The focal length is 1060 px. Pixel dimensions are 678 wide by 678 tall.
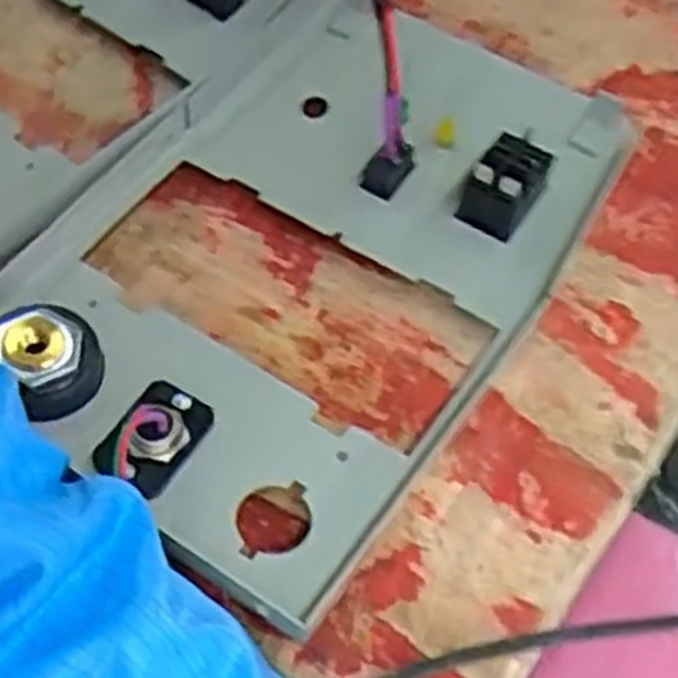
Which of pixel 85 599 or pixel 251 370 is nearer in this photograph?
pixel 85 599

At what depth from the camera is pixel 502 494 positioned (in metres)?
0.340

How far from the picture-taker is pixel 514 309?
369mm

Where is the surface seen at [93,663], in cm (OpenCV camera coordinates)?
(-6.0, 7.9, 24.7)

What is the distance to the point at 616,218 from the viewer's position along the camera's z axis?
0.401 m

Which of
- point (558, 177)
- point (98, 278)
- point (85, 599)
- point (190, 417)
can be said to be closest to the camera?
point (85, 599)

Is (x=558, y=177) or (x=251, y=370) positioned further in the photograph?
(x=558, y=177)

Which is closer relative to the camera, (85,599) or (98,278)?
(85,599)

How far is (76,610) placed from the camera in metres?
0.263

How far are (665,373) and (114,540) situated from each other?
0.193 meters

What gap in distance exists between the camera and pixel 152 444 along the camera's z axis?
1.021 ft

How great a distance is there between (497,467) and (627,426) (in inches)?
1.83

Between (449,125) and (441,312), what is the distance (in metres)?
0.072

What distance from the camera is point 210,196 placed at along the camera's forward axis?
1.297ft

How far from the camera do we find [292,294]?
0.378 metres

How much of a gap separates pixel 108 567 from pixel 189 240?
0.151 metres

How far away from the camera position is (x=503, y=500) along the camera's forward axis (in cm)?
33.9

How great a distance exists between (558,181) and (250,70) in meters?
0.124

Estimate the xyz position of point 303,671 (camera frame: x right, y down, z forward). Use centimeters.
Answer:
(-1.0, 9.9, 30.7)

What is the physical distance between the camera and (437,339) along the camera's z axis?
1.212 feet

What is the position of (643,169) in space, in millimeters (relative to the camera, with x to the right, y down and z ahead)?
(112, -61, 417)

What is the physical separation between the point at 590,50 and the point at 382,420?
0.182 meters

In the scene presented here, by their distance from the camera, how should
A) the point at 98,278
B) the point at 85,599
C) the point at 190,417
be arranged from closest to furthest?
the point at 85,599
the point at 190,417
the point at 98,278
